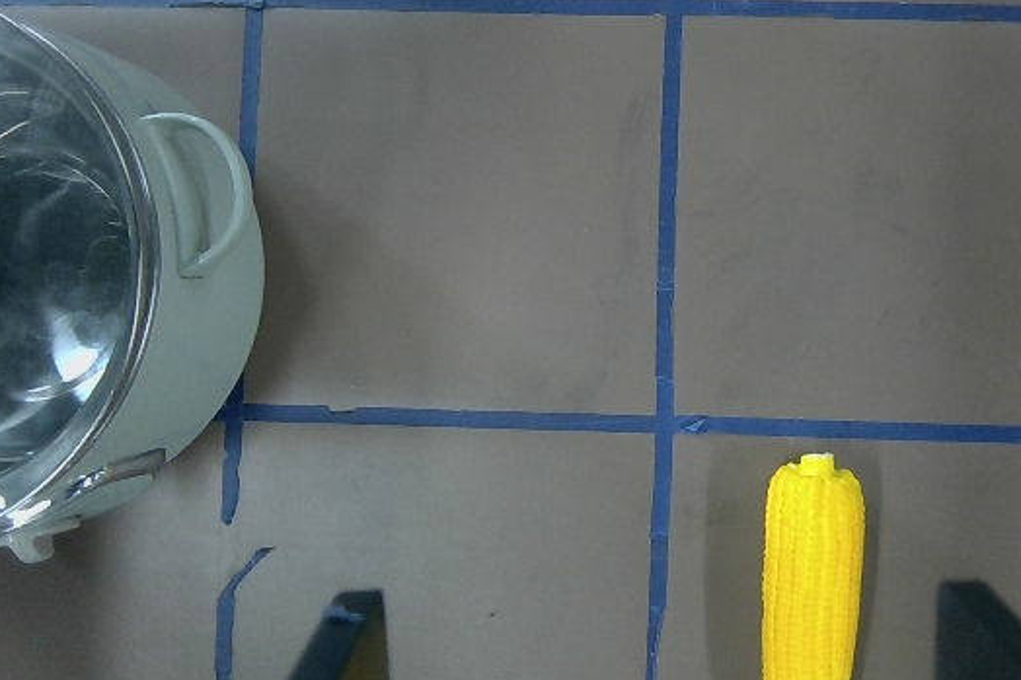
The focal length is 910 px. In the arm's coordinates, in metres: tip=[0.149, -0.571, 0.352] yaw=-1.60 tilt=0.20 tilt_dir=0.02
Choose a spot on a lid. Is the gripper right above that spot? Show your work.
Lid: pixel (53, 189)
Going straight down, the gripper lands at: (625, 444)
Error right in the image ≈ -0.295 m
Error up in the image ≈ 0.140 m
Image right, in the arm's axes = (cos(yaw), sin(yaw)) = (cos(-1.60), sin(-1.60)) = (-0.029, -1.000)
Image up, in the arm's axes = (-sin(yaw), cos(yaw)) = (1.000, -0.029)
Move = error right × image right + error up × image up = -0.295 × (-0.029, -1.000) + 0.140 × (1.000, -0.029) = (0.149, 0.291) m
Goal = tip + move = (0.149, -0.571) + (0.149, 0.291) = (0.298, -0.280) m
Length of the move = √(0.149² + 0.291²) = 0.327 m
Lined up (within 0.02 m)? 0.327 ≥ 0.02, so no
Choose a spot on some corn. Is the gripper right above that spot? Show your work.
Corn: pixel (815, 513)
Going straight down, the gripper lands at: (625, 444)
Error right in the image ≈ 0.095 m
Error up in the image ≈ -0.033 m
Image right, in the arm's axes = (cos(yaw), sin(yaw)) = (cos(-1.60), sin(-1.60)) = (-0.029, -1.000)
Image up, in the arm's axes = (-sin(yaw), cos(yaw)) = (1.000, -0.029)
Move = error right × image right + error up × image up = 0.095 × (-0.029, -1.000) + (-0.033) × (1.000, -0.029) = (-0.036, -0.094) m
Goal = tip + move = (0.149, -0.571) + (-0.036, -0.094) = (0.113, -0.665) m
Length of the move = √((-0.036)² + (-0.094)²) = 0.101 m
Lined up (within 0.02 m)? 0.101 ≥ 0.02, so no
